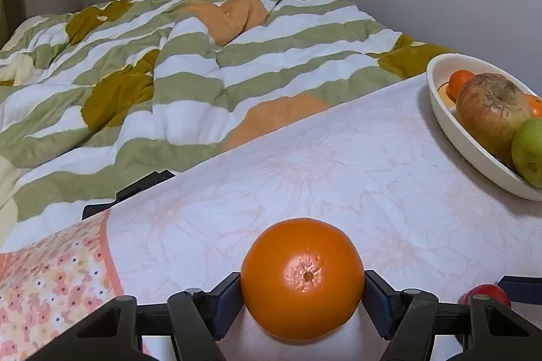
Compute the depth of the bowl at pixel (441, 67) in camera coordinates.
11.1 inches
Do you know how wide the orange at pixel (302, 274) is?
2.1 inches
Straight-line distance, the orange at pixel (302, 274) to the bowl at pixel (441, 67)?
10.7 inches
